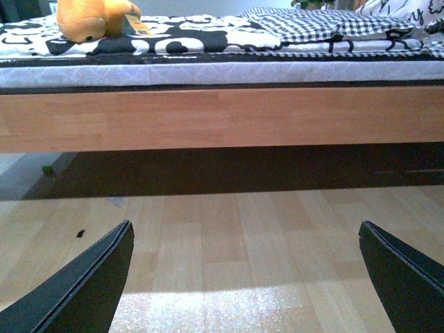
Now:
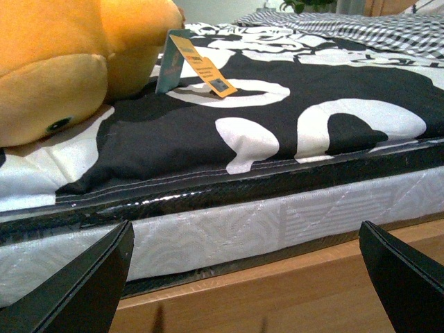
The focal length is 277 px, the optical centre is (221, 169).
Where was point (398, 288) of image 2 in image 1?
on the gripper
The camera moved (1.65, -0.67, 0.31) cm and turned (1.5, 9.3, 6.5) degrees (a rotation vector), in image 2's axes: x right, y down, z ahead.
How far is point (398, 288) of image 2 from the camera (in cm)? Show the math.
Same point in image 1: it moves with the camera, so can't triangulate
Estimated depth: about 8.1 cm
